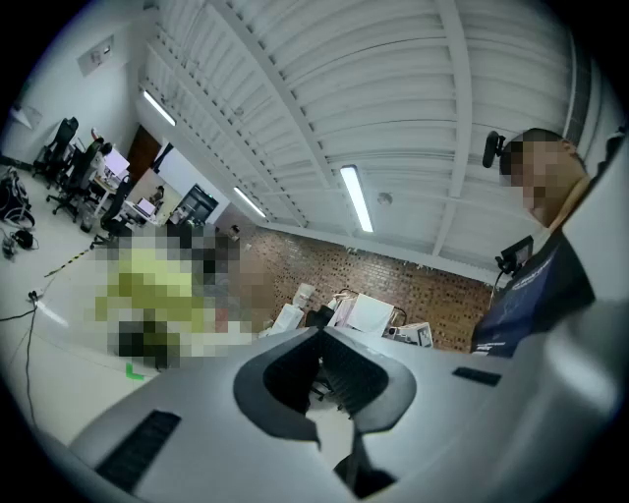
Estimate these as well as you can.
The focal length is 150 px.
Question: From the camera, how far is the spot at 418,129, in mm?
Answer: Somewhere near 1086 millimeters.

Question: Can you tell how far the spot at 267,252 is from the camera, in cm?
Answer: Maybe 435.4 centimeters.

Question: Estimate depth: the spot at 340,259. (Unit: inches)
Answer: Somewhere near 123.1 inches.

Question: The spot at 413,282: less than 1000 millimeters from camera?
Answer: nope

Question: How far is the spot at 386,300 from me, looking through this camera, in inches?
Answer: Estimated at 91.3 inches.

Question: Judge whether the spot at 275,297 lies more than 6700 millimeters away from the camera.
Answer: nope

